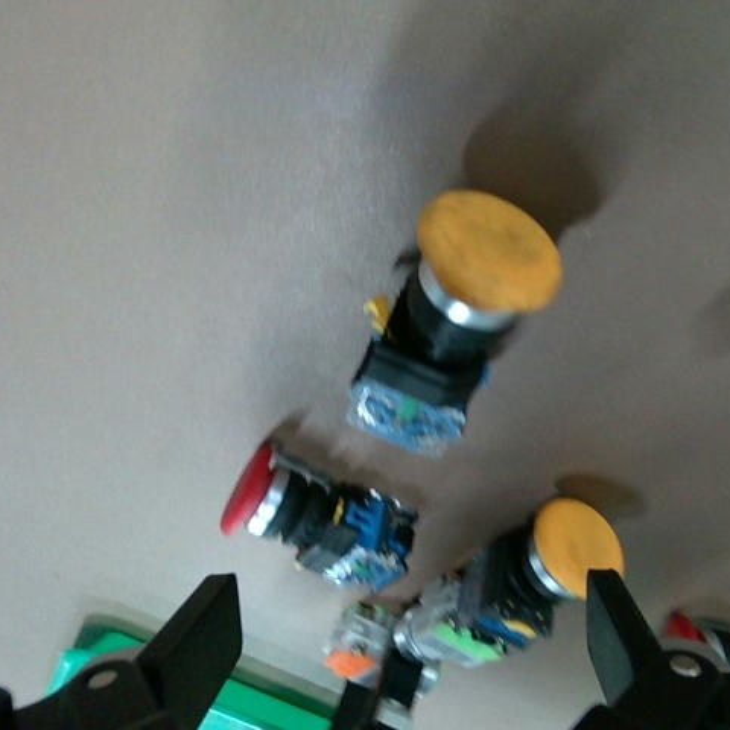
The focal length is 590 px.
the round yellow-capped button at (495, 259) target offset from the jaw tips - Right: 21 mm, up: 88 mm and back: 15 mm.
